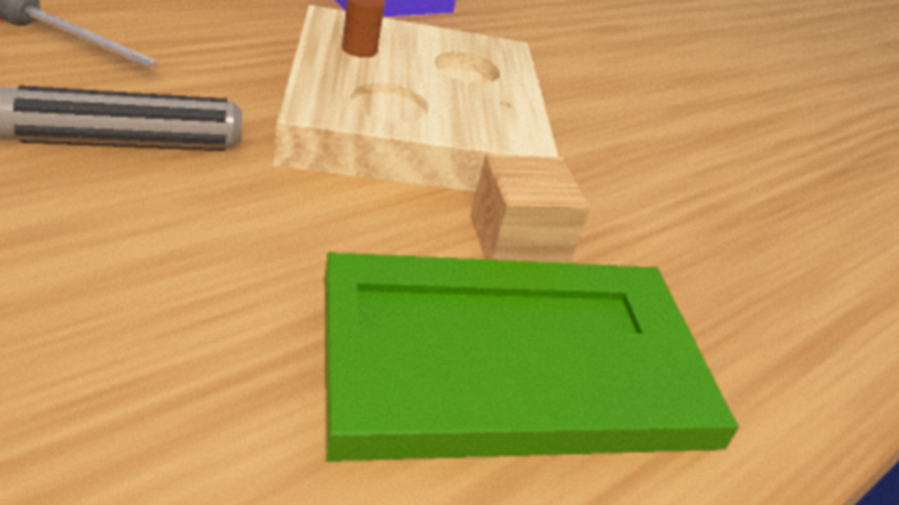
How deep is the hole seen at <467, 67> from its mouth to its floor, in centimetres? 0.8 centimetres
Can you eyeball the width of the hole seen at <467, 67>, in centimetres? 2.9 centimetres
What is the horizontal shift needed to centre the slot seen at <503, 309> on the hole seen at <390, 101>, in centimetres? 10.5 centimetres
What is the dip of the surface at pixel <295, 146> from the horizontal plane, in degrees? 90°
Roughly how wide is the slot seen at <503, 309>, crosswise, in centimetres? 1.8 centimetres
